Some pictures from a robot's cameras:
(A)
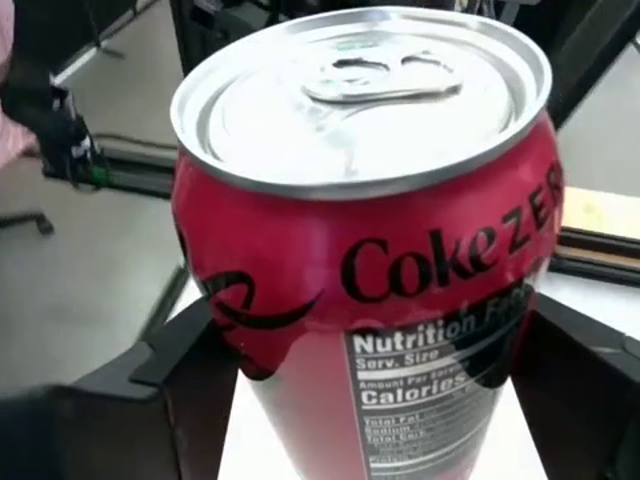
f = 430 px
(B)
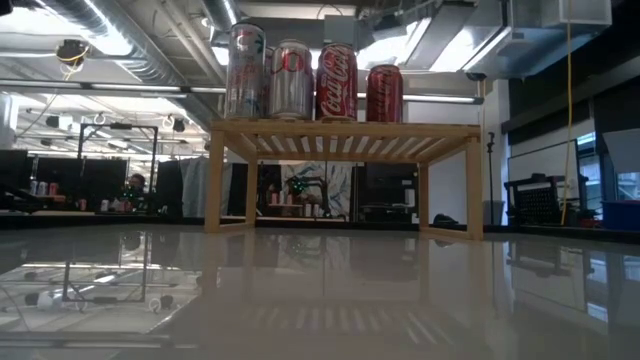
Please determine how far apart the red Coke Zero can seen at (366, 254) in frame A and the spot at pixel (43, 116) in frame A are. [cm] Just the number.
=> 61.2
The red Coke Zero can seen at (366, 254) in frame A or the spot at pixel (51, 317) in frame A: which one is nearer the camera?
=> red Coke Zero can seen at (366, 254) in frame A
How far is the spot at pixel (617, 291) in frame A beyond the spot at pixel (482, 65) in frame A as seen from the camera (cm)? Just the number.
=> 47.7
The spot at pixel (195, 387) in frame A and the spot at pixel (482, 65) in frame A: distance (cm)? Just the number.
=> 7.4
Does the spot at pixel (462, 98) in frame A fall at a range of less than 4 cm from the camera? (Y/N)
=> N
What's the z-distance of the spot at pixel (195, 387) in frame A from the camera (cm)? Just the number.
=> 7.1
